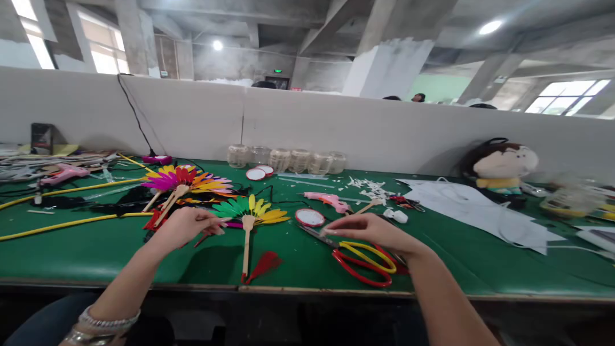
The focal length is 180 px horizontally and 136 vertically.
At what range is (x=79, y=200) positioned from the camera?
1.079 feet

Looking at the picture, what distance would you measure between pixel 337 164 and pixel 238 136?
1.428ft

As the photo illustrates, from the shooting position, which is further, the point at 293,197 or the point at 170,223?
the point at 293,197

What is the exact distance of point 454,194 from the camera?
859 mm

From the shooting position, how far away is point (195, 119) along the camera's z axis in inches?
23.34

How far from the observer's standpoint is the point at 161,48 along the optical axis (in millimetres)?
4237

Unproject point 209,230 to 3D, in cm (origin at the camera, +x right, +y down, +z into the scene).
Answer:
(-18.0, 14.2, 30.9)

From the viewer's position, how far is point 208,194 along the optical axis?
469 mm

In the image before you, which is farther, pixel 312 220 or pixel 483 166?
pixel 483 166

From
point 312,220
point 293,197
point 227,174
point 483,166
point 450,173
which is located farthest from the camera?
point 450,173

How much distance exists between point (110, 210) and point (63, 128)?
2.411 feet

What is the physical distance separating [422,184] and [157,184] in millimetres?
969

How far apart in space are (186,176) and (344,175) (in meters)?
0.640

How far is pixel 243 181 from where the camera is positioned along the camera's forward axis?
595mm

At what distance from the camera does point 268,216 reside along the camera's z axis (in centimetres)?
44.8

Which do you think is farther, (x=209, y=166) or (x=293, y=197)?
(x=209, y=166)

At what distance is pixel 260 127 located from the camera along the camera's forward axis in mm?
679

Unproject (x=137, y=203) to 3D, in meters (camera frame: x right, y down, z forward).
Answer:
(-0.430, 0.107, 0.372)

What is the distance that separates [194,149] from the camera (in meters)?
0.668

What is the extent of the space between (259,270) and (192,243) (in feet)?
0.488

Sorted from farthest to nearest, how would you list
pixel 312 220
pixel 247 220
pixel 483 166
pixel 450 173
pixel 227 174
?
pixel 450 173 > pixel 483 166 > pixel 227 174 > pixel 312 220 > pixel 247 220

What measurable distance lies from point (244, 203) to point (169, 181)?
0.232 m

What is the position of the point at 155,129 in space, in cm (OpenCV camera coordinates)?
(-59.9, -22.7, 57.7)
